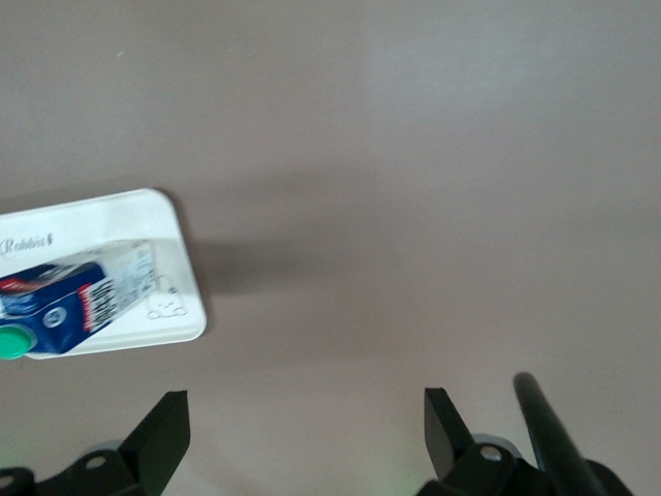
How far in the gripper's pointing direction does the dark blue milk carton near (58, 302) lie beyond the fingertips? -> That'd be 20cm.
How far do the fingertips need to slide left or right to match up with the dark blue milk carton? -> Looks like 24cm to the left.
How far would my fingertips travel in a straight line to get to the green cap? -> 33cm.
